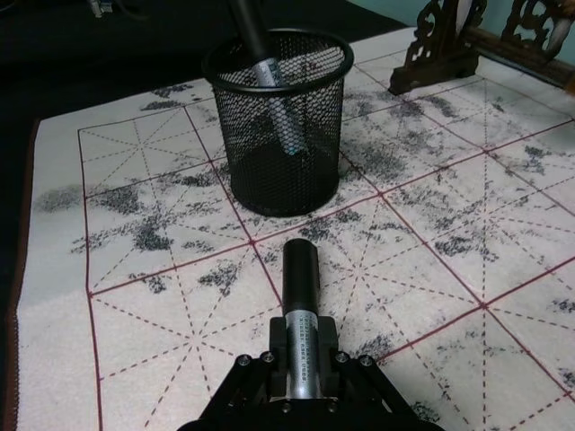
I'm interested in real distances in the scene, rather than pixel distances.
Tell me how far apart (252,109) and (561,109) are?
30.0 cm

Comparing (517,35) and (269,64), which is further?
(517,35)

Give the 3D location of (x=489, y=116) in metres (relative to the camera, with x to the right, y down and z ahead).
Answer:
(0.186, -0.091, 0.320)

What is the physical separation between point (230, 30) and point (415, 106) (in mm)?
309

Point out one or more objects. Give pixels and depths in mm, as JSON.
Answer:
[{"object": "pen holder", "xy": [280, 135], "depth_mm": 202}, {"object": "marker", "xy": [301, 290], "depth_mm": 169}]

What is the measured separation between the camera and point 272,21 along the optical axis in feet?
1.716

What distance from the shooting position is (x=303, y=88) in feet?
0.590

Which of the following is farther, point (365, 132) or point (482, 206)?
point (365, 132)

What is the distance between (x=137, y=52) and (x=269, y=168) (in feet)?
1.182

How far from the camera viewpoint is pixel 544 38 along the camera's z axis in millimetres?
264

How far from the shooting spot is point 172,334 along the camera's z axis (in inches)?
7.52

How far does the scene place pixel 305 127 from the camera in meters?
0.201

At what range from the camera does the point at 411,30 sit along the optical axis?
1.524ft

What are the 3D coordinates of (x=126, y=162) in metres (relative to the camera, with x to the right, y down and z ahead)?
(-0.136, -0.046, 0.301)

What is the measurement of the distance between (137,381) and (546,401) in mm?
194

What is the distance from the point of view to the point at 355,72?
15.64 inches

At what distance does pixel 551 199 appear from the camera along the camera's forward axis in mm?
245

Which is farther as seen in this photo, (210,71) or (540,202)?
(540,202)
